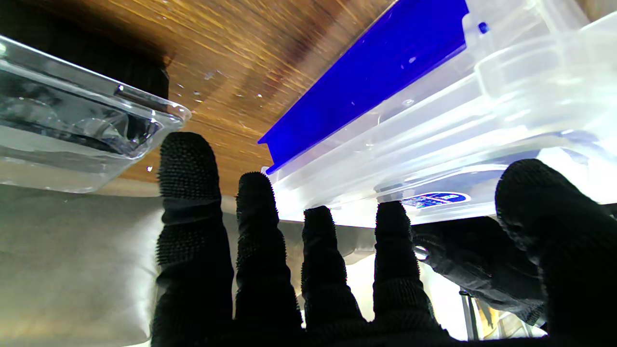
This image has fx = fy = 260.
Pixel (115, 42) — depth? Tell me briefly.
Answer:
Somewhere near 12.8 centimetres.
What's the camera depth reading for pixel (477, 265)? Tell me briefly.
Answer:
Estimated at 22.3 centimetres.
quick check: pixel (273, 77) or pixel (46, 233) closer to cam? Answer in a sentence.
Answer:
Pixel (273, 77) is in front.
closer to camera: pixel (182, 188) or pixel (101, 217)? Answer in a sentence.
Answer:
That's pixel (182, 188).
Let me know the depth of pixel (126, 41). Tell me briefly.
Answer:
Roughly 12.8 centimetres.
